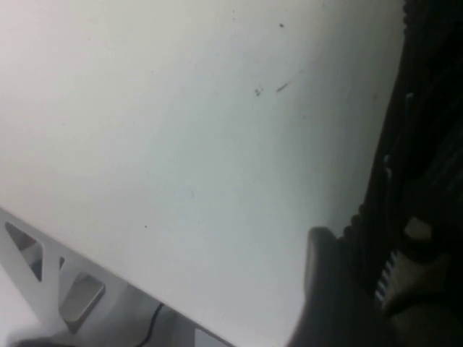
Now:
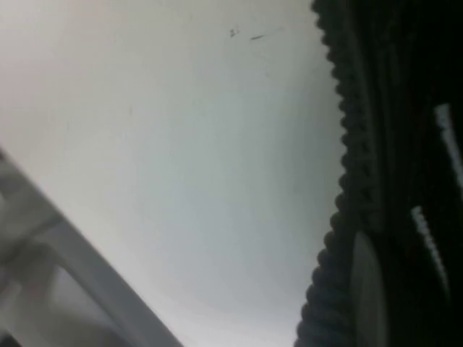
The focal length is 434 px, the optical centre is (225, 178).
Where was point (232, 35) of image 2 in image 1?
[258, 94]
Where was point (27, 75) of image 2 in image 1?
[97, 196]
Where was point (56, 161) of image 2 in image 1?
[147, 261]
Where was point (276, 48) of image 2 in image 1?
[305, 90]
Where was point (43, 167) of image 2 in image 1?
[138, 270]
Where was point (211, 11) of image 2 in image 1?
[230, 80]
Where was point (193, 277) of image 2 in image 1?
hidden
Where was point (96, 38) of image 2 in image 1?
[141, 144]
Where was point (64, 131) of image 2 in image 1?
[144, 233]
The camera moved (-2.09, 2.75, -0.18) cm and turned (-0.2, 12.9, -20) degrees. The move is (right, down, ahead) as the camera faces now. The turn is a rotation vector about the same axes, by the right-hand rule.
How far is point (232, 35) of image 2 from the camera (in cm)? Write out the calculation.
Match in image 1: (258, 94)
Lens distortion: small
Without the rotation = (258, 94) rotated by (0.2, -12.9, 20) degrees = (189, 92)
Shift in y = 92 - 35 = 57 px
Pixels from centre = 92 - 178 = -86 px
Depth = (focal length * move down - pixels from centre * move ahead) / shift = (434 * 2.75 - (-86) * (-0.18)) / 57 = (1193.5 - 15.48) / 57 = 1178.02 / 57 = 20.7 cm
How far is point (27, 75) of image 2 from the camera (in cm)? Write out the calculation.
Match in image 1: (97, 196)
Lens distortion: small
Without the rotation = (97, 196) rotated by (0.2, -12.9, 20) degrees = (-15, 129)
Shift in y = 129 - 75 = 54 px
Pixels from centre = 129 - 178 = -49 px
Depth = (focal length * move down - pixels from centre * move ahead) / shift = (434 * 2.75 - (-49) * (-0.18)) / 54 = (1193.5 - 8.82) / 54 = 1184.68 / 54 = 21.9 cm
